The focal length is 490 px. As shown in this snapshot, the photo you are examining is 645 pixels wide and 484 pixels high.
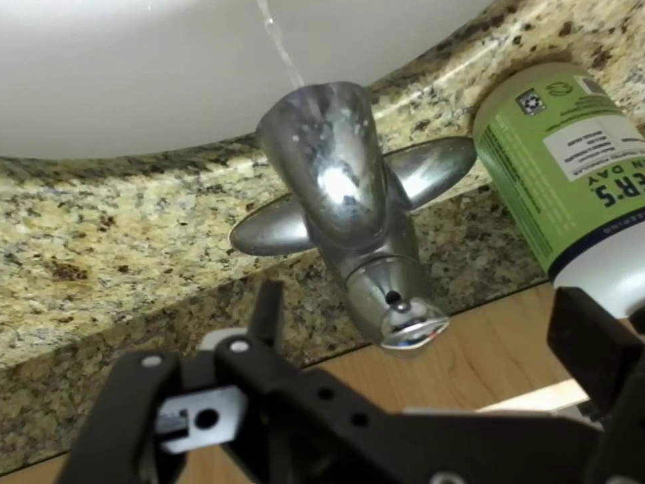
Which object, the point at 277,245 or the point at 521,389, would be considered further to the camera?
the point at 277,245

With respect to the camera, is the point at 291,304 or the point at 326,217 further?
the point at 291,304

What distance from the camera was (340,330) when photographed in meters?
0.320

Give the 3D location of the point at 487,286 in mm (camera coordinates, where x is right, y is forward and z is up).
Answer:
(102, 303, -28)

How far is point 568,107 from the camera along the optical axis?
0.228m

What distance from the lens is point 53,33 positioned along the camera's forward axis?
216 millimetres

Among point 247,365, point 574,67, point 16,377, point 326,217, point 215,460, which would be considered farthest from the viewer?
point 16,377

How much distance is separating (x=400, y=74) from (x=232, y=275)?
0.181 metres

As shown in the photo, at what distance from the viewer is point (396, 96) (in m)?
0.254

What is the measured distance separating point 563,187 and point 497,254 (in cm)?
10.0

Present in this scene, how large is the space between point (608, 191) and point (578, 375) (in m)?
0.097

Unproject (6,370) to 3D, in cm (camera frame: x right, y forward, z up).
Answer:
(-24.2, 38.1, -9.9)

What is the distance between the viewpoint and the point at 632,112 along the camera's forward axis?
1.011ft

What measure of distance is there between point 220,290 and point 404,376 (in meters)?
0.148

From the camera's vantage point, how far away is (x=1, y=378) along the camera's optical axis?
0.379m

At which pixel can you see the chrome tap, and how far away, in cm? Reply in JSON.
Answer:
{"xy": [338, 174], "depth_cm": 17.1}

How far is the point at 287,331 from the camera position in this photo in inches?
13.01

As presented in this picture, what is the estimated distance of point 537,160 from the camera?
0.747 ft

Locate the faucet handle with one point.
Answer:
(409, 326)

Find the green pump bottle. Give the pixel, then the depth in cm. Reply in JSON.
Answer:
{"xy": [592, 169], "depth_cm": 21.0}
